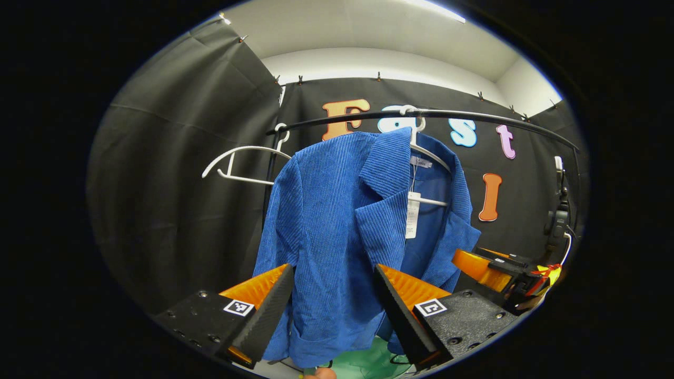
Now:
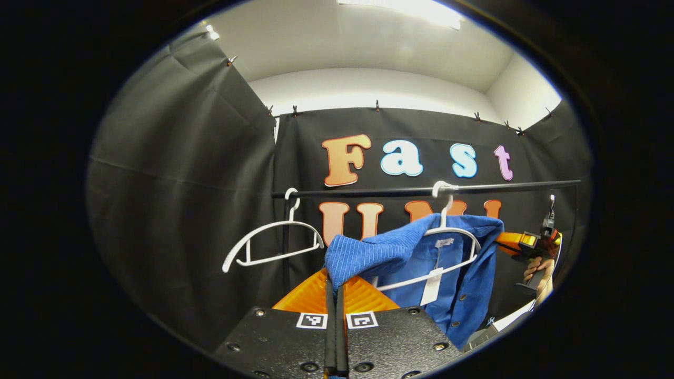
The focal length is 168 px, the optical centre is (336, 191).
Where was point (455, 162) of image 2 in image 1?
[453, 130]
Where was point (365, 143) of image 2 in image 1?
[364, 106]
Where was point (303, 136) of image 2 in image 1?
[305, 101]
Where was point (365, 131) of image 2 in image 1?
[365, 96]
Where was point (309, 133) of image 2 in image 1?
[312, 98]
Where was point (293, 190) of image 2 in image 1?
[282, 125]
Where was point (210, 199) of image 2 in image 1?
[212, 146]
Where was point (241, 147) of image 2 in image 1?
[246, 106]
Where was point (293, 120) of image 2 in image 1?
[298, 88]
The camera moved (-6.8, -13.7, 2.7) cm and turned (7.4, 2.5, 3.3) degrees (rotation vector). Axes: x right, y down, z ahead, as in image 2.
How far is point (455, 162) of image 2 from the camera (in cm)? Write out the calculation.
Match in image 1: (453, 130)
Lens distortion: too large to triangulate
Depth ≈ 75.2 cm
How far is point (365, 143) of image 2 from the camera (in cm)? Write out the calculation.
Match in image 1: (364, 106)
Lens distortion: too large to triangulate
Depth ≈ 87.6 cm
